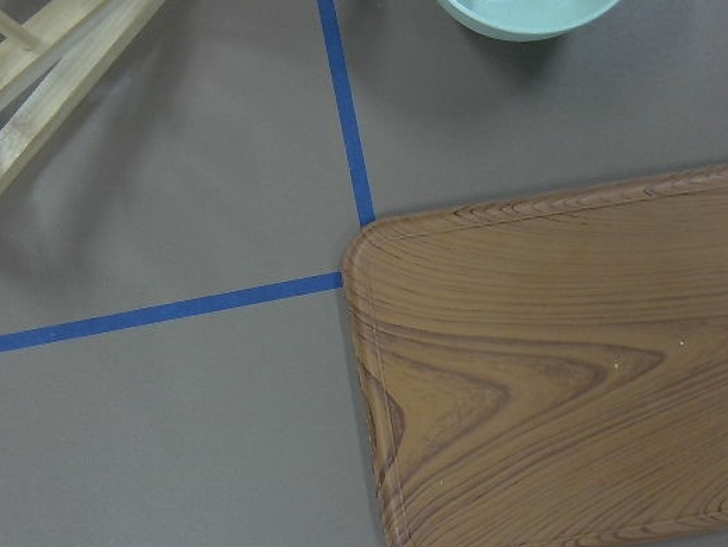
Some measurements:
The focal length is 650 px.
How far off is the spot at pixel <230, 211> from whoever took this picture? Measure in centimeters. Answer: 40.3
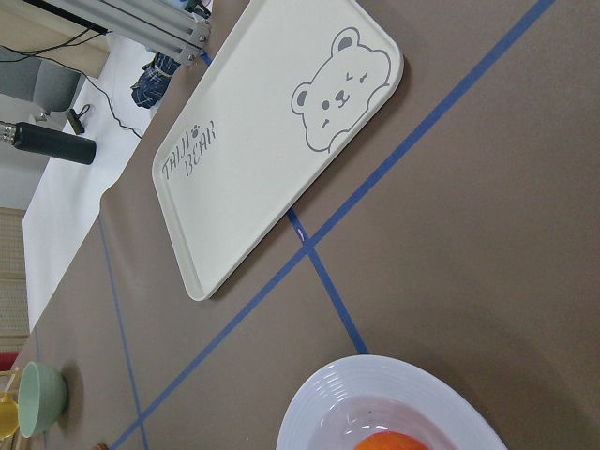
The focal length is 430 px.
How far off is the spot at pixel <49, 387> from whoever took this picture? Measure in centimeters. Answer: 79.1
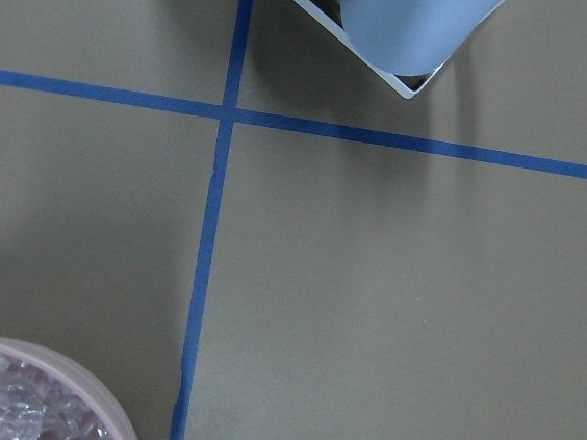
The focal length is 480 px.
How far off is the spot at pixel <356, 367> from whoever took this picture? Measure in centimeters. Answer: 34.8
